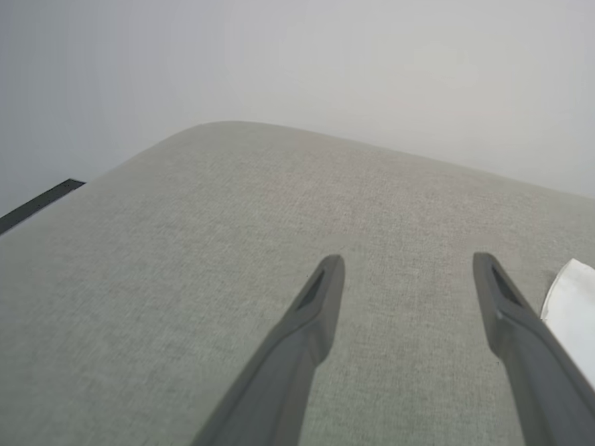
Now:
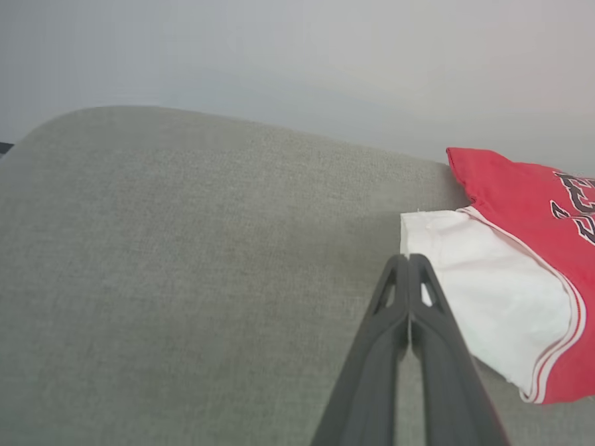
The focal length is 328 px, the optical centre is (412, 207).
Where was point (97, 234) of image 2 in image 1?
[222, 153]
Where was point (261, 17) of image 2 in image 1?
[311, 84]
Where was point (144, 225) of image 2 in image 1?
[249, 151]
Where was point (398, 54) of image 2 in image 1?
[400, 96]
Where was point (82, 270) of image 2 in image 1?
[214, 163]
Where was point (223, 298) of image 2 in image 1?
[297, 174]
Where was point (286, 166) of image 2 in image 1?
[331, 137]
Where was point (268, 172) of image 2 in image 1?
[320, 138]
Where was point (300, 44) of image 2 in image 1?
[335, 99]
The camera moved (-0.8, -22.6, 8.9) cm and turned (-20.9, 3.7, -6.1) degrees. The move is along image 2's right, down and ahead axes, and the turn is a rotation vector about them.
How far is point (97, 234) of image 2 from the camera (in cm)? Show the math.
In image 1: (222, 153)
Lens distortion: too large to triangulate
Depth by eye: about 21.3 cm
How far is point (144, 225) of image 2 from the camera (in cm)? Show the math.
In image 1: (249, 151)
Lens distortion: too large to triangulate
Depth by eye: about 22.5 cm
